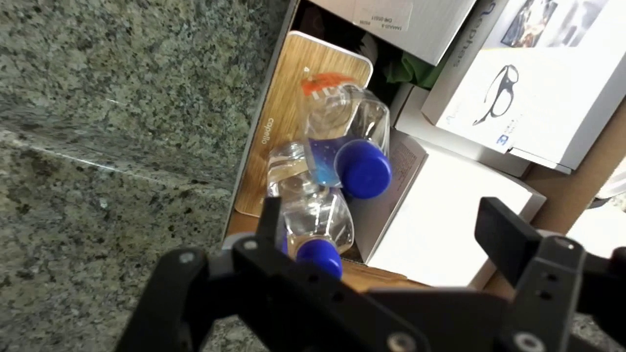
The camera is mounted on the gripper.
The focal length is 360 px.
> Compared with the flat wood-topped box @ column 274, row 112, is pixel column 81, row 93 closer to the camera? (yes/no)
no
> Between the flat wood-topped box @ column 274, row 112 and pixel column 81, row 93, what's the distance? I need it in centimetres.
31
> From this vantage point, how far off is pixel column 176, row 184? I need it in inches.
18
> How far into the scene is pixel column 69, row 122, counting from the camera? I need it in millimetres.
496
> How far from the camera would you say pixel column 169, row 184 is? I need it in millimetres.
443
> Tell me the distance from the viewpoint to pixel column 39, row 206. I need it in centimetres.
44
